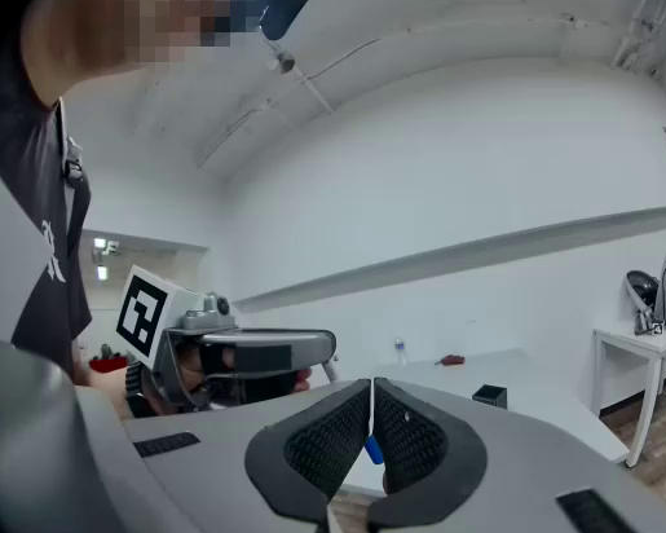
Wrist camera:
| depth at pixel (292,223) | 1.5 metres |
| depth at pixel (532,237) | 0.8 metres |
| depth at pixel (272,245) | 1.6 metres |
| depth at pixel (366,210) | 1.2 metres |
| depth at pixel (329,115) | 1.5 metres |
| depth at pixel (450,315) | 1.0 metres |
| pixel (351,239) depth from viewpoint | 1.2 metres |
